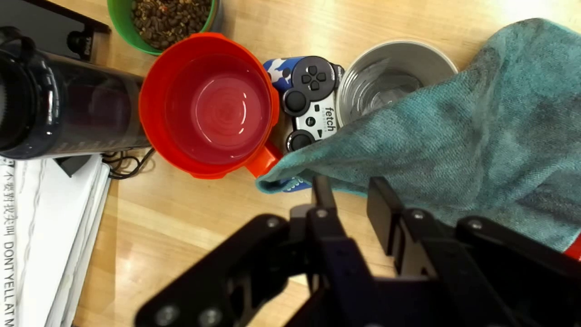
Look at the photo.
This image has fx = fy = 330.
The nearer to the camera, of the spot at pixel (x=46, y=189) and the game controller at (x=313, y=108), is the game controller at (x=313, y=108).
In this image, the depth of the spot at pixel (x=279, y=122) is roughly 36 centimeters.
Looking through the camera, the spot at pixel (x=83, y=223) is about 43 centimeters away.
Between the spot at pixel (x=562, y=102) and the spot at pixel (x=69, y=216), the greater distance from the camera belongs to the spot at pixel (x=69, y=216).
